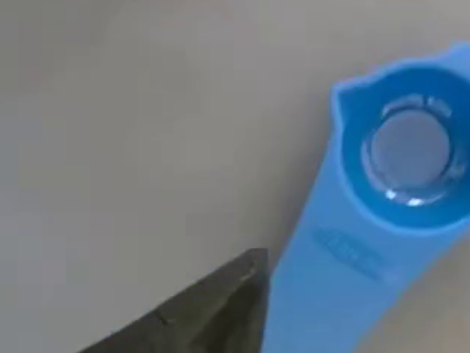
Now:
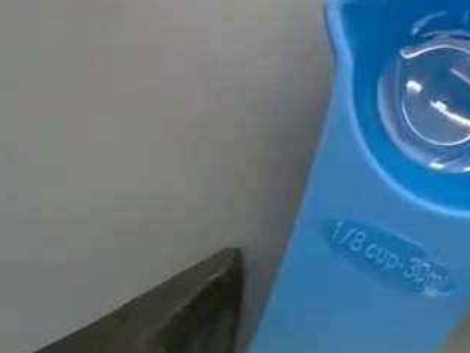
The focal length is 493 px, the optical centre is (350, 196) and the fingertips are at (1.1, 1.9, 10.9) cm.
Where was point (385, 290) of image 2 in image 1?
[359, 273]
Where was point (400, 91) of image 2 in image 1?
[376, 147]
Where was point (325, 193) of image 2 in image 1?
[318, 210]
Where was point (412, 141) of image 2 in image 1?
[382, 179]
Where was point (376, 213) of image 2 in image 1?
[351, 227]
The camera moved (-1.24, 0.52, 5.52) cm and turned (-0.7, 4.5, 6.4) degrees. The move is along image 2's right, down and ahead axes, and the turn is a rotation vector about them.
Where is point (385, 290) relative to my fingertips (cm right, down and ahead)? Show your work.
Match in image 1: (359, 273)
Lens distortion: small
Without the rotation = (359, 273) rotated by (0.7, -4.5, -6.4) degrees = (329, 268)
Parallax in x = 329 - 385 = -56 px
Pixels from centre = 329 - 350 = -21 px
Depth = (focal length * move right - pixels from centre * move ahead) / parallax = (493 * (-1.24) - (-21) * 5.52) / (-56) = (-611.32 - (-115.92)) / (-56) = -495.4 / (-56) = 8.8 cm
Right of the camera = (x - centre x) * depth / focal length = (385 - 350) * 8.8 / 493 = 0.6 cm
Down from the camera = (y - centre y) * depth / focal length = (290 - 196) * 8.8 / 493 = 1.7 cm
Offset = (right, down, depth) - fingertips = (0.6, 1.7, 8.8) - (1.1, 1.9, 10.9) = (-0.5, -0.2, -2.1) cm
Is that point where the fingertips would close? yes
